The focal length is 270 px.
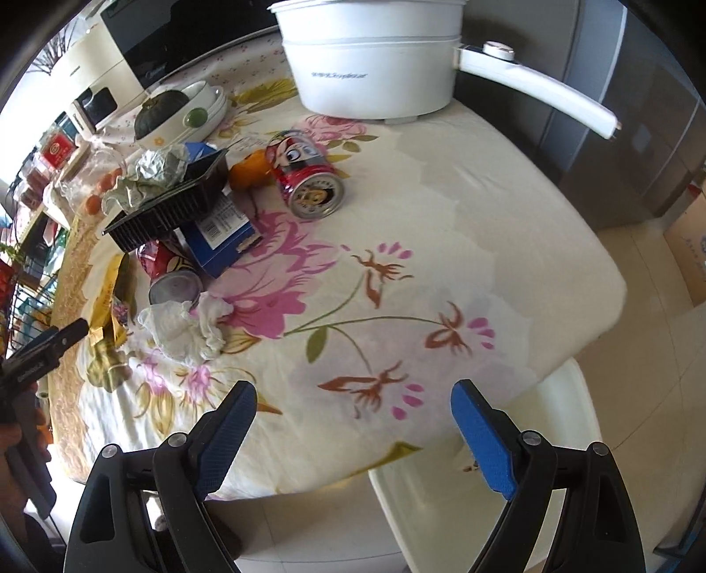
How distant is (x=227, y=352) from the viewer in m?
0.191

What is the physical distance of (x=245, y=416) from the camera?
10.0cm

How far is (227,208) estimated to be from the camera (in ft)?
0.706

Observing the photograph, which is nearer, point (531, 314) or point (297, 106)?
point (531, 314)

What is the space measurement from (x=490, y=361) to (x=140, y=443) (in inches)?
12.12

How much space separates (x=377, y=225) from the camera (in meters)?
0.215

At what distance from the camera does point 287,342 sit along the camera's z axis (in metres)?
0.188

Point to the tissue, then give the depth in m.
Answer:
[183,329], 0.176 m

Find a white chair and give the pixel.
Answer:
(482, 487)

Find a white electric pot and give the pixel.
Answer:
(375,57)

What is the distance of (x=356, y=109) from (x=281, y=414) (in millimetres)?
314

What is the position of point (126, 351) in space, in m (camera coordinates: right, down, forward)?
(-0.240, 0.044, 0.208)

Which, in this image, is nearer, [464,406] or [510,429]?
[510,429]

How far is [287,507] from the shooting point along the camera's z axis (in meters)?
0.408

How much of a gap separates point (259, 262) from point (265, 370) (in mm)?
91

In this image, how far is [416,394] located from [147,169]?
29.1cm

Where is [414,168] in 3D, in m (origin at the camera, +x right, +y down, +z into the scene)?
(0.058, -0.139, 0.237)

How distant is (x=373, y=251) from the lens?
207 millimetres

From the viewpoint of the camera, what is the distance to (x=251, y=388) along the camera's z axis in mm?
110

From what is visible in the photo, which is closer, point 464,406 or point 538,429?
point 464,406

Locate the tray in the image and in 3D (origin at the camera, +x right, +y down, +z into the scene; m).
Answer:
(172, 207), at (-0.138, -0.077, 0.162)
